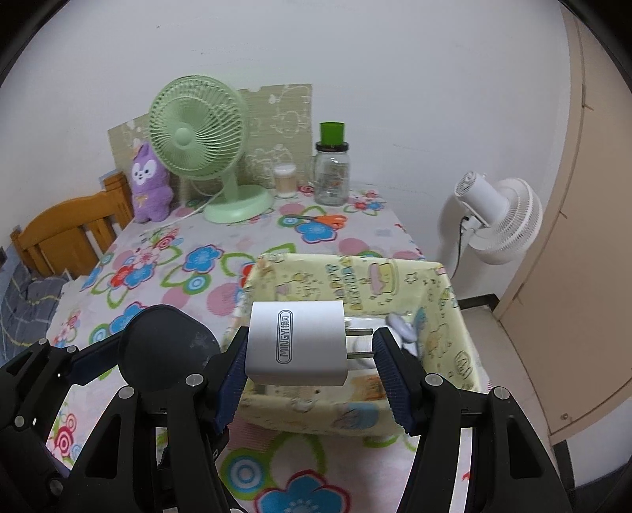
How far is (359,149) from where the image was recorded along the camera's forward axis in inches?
23.19

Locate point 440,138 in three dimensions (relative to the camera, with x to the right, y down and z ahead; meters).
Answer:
(0.370, -0.385, 0.566)

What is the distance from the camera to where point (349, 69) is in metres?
0.440

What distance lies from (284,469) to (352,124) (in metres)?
0.686

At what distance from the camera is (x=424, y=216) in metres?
0.744

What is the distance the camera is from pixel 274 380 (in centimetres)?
10.0

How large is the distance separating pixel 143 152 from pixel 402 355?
28.01 inches

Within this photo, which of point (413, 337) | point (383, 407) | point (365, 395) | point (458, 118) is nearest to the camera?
point (383, 407)

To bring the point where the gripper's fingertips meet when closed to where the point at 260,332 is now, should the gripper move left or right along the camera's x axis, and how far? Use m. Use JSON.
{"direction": "left", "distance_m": 0.026}

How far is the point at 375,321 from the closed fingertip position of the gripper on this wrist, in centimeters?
17.2

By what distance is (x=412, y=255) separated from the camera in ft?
1.325

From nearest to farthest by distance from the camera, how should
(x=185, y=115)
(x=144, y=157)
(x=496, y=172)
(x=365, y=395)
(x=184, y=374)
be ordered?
1. (x=184, y=374)
2. (x=365, y=395)
3. (x=185, y=115)
4. (x=144, y=157)
5. (x=496, y=172)

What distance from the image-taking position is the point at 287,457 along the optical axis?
180mm

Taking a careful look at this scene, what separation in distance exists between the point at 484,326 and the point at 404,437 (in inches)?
49.44

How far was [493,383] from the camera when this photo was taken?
0.840 m

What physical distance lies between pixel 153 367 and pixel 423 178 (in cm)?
76.6

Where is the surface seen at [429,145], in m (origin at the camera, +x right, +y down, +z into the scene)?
(0.334, -0.362, 0.581)

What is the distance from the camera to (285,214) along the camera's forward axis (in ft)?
1.700

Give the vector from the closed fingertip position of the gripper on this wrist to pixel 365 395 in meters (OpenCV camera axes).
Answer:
(0.047, 0.079, 0.070)

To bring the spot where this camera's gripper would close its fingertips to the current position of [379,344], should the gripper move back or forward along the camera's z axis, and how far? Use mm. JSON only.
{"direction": "back", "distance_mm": 25}

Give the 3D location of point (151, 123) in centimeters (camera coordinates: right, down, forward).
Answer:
(-31.4, -28.3, 32.7)

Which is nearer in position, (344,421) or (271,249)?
(344,421)

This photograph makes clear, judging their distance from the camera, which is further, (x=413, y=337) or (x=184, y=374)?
(x=413, y=337)

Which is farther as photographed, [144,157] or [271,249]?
[144,157]

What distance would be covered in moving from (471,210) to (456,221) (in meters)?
0.210

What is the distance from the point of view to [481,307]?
3.903 ft

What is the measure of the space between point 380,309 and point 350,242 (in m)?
0.182
